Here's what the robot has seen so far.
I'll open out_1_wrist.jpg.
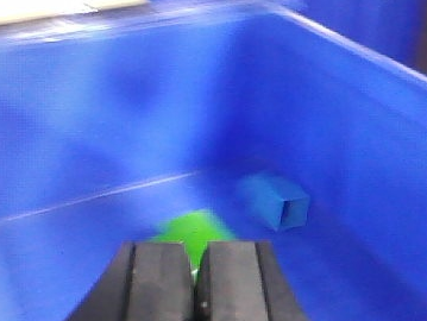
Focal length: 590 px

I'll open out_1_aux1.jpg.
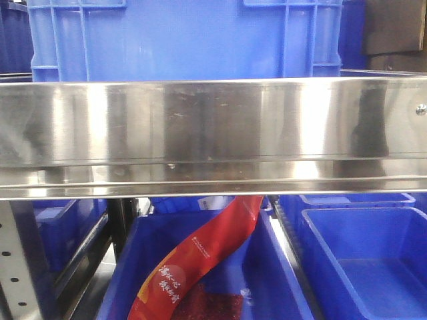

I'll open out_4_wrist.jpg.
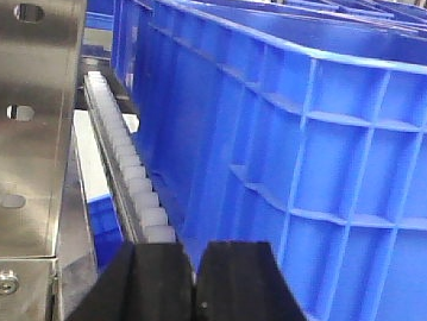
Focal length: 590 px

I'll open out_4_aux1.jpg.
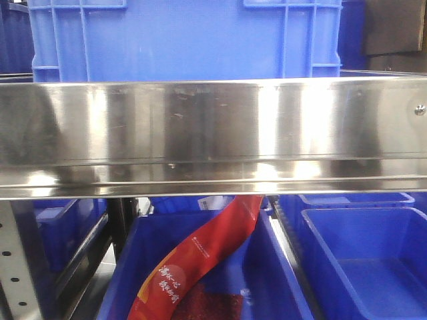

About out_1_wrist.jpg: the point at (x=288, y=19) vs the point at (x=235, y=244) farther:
The point at (x=288, y=19)
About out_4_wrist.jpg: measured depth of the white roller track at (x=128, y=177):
22.1 inches
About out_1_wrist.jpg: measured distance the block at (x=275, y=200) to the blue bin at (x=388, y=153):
4.3 inches
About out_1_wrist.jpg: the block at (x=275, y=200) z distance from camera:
20.3 inches
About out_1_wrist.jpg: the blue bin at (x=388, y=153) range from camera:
17.8 inches
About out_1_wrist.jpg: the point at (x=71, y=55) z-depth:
18.3 inches
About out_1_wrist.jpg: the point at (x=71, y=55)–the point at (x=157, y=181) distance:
6.4 inches
